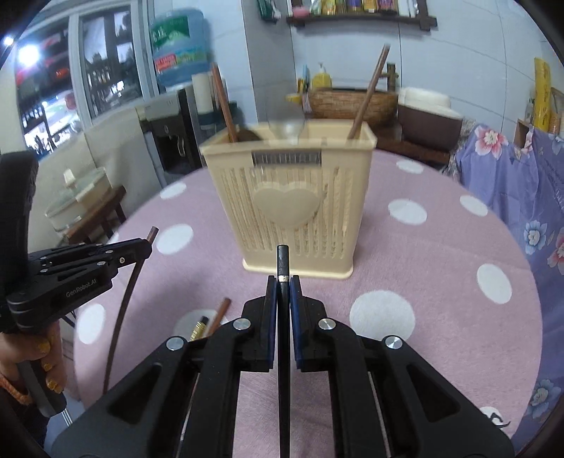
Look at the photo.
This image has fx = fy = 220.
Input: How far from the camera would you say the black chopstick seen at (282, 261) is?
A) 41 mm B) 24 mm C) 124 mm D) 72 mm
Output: C
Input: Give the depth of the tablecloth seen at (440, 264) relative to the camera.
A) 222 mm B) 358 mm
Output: A
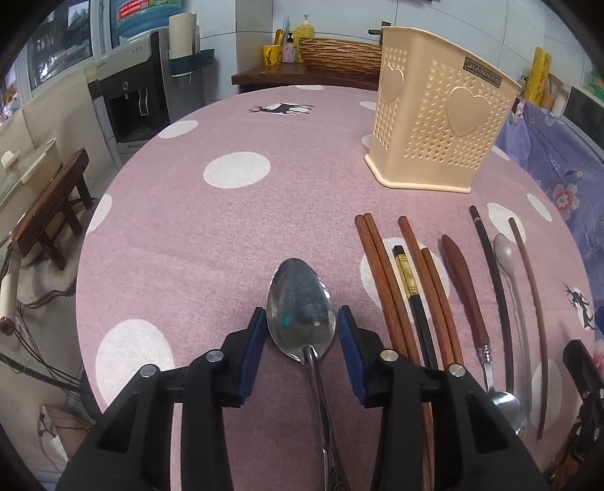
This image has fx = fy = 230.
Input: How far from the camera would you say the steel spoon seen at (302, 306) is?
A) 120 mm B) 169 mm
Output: A
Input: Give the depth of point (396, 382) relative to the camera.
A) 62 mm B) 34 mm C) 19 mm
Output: A
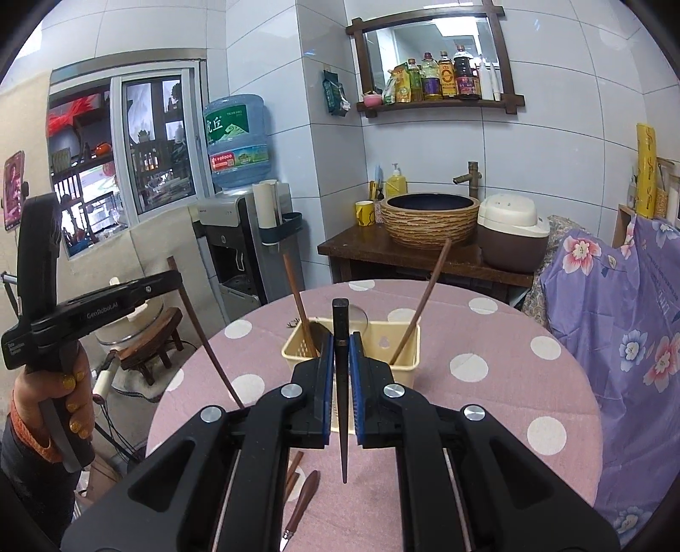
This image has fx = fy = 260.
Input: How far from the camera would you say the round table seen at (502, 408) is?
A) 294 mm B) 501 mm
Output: A
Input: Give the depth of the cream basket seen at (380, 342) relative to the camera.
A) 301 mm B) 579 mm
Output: A
